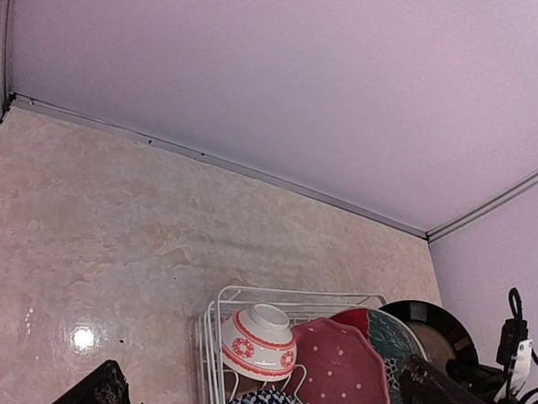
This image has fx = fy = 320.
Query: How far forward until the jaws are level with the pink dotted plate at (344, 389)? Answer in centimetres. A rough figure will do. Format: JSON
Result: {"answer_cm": 16}
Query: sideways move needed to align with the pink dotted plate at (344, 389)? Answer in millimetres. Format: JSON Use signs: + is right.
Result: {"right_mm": 107}
